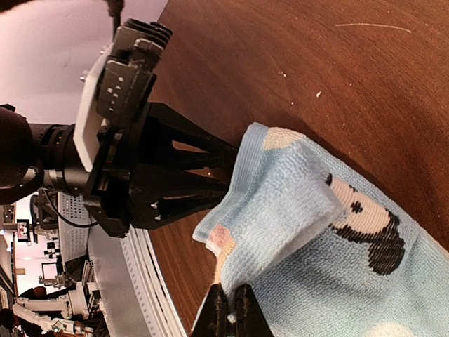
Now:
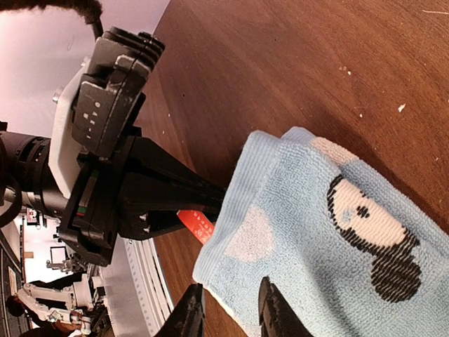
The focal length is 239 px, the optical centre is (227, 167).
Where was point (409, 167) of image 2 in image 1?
[325, 132]
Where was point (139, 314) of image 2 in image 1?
[135, 304]
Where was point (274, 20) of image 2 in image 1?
[236, 40]
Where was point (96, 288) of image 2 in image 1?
[91, 292]
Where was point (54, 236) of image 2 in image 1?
[45, 252]
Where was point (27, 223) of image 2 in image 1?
[17, 240]
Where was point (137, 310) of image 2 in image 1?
[133, 301]
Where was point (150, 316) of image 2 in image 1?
[145, 302]
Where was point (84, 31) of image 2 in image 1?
[80, 49]
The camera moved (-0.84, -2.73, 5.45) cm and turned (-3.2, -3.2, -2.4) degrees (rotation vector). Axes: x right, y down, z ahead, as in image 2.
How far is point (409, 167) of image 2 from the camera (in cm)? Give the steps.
Match in image 1: (325, 132)
Lens distortion: too large to triangulate
Depth ≈ 8.4 cm
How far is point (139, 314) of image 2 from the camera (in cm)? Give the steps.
Match in image 1: (135, 304)
Lens distortion: too large to triangulate
Depth ≈ 33.9 cm
